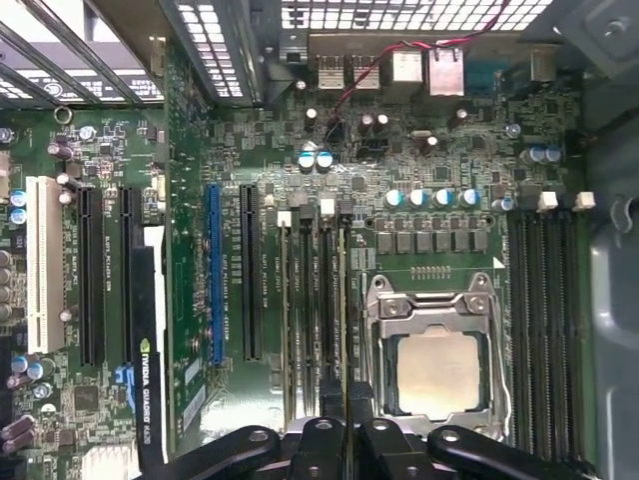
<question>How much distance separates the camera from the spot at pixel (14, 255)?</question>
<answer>0.200 metres</answer>
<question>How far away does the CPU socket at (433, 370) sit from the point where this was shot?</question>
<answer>0.205 metres</answer>
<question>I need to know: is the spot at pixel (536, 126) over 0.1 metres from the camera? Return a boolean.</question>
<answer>True</answer>
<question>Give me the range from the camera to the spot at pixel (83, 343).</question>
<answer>0.195 metres</answer>
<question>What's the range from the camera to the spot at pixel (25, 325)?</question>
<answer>0.198 metres</answer>
